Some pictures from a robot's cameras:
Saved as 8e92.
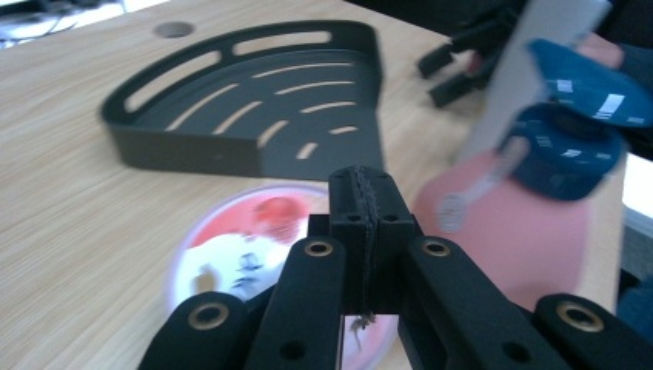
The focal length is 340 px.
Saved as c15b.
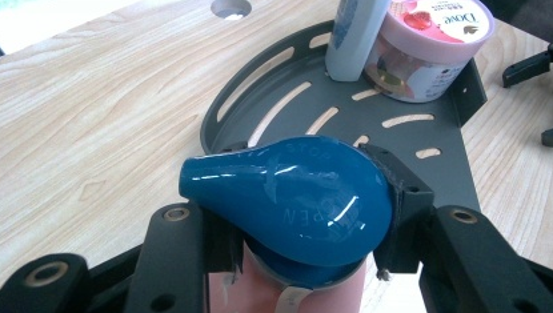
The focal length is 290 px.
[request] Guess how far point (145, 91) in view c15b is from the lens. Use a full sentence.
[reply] The z-distance from the camera to point (145, 91) in view c15b is 10.7 in.
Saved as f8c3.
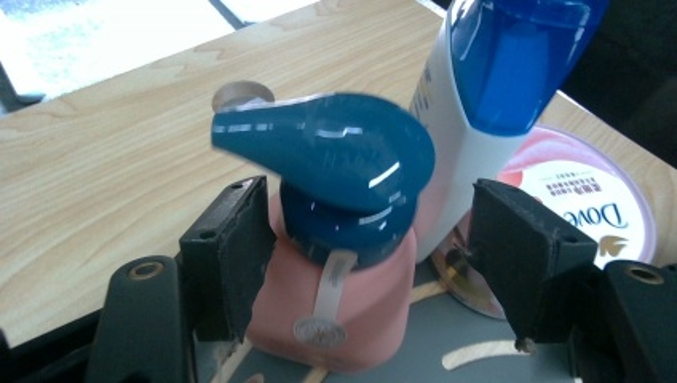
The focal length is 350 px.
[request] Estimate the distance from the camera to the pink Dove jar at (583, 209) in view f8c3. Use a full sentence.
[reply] The depth of the pink Dove jar at (583, 209) in view f8c3 is 6.7 in.
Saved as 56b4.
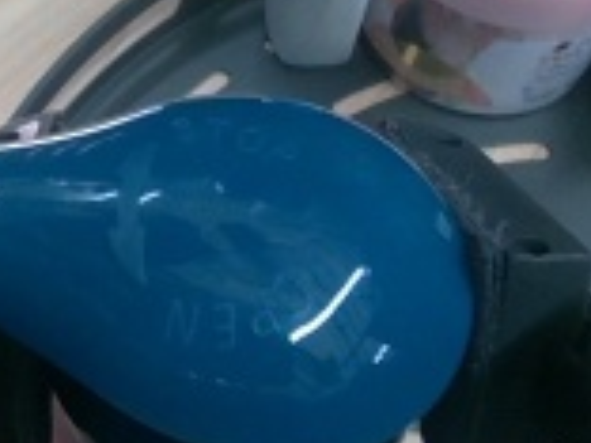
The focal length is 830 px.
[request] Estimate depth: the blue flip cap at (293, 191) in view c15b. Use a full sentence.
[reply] The blue flip cap at (293, 191) in view c15b has a depth from the camera of 2.9 in.
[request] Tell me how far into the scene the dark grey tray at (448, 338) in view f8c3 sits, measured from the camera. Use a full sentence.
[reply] The dark grey tray at (448, 338) in view f8c3 has a depth from the camera of 7.8 in.
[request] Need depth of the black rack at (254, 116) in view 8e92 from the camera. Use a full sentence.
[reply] Relative to the camera, the black rack at (254, 116) in view 8e92 sits at a depth of 12.5 in.
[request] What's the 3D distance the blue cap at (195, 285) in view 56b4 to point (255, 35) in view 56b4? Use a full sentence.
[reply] The distance of the blue cap at (195, 285) in view 56b4 from point (255, 35) in view 56b4 is about 10.9 in.
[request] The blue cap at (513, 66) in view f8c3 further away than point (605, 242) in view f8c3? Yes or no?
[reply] no
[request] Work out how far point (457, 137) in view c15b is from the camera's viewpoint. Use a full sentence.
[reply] Point (457, 137) in view c15b lies at roughly 10.5 in from the camera.
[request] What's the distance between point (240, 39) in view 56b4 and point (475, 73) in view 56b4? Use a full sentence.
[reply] The vector from point (240, 39) in view 56b4 to point (475, 73) in view 56b4 has a length of 3.6 in.
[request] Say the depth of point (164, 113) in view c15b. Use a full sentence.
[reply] The camera is separated from point (164, 113) in view c15b by 10.2 in.
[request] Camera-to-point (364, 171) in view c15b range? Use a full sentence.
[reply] Point (364, 171) in view c15b lies at roughly 3.1 in from the camera.
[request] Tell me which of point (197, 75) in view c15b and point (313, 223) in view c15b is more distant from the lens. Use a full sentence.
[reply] In terms of distance to the camera, between point (197, 75) in view c15b and point (313, 223) in view c15b the larger belongs to point (197, 75) in view c15b.
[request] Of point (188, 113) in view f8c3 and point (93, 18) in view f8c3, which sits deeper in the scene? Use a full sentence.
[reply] Comparing how far point (188, 113) in view f8c3 and point (93, 18) in view f8c3 are from the camera, the farther is point (93, 18) in view f8c3.
